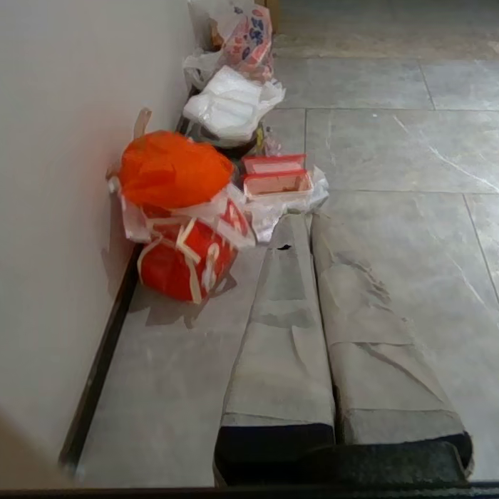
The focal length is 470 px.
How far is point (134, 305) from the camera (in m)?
0.959
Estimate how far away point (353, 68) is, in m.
1.660
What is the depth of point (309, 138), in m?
1.359
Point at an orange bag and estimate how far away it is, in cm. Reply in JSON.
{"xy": [176, 172], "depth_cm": 77.0}
